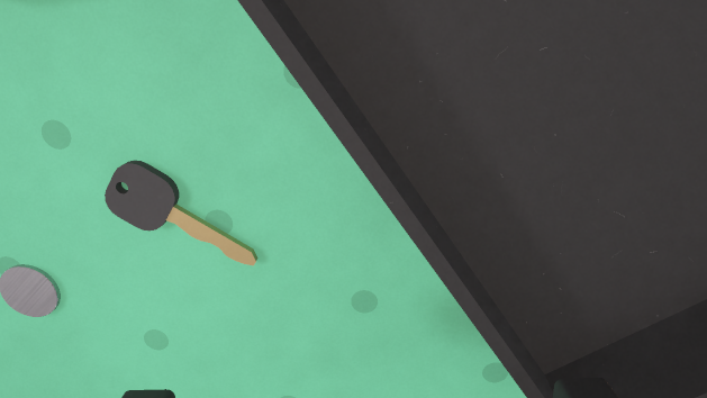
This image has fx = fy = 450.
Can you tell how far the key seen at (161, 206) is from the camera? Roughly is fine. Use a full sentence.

The key seen at (161, 206) has a depth from the camera of 6 in.

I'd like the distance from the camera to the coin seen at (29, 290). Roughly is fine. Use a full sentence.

Judging by eye, the coin seen at (29, 290) is 6 in from the camera.

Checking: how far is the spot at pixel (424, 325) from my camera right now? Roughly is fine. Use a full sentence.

From the lens, the spot at pixel (424, 325) is about 6 in away.

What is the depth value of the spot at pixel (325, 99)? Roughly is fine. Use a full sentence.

From the lens, the spot at pixel (325, 99) is about 4 in away.

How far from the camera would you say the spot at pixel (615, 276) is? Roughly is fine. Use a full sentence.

Measured from the camera, the spot at pixel (615, 276) is 6 in away.

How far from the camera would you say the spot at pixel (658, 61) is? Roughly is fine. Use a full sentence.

Along the camera's viewing axis, the spot at pixel (658, 61) is 5 in out.

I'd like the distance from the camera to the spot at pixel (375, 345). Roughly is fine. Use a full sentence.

In camera coordinates, the spot at pixel (375, 345) has a depth of 6 in.

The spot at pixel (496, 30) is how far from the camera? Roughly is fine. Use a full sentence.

In camera coordinates, the spot at pixel (496, 30) has a depth of 5 in.

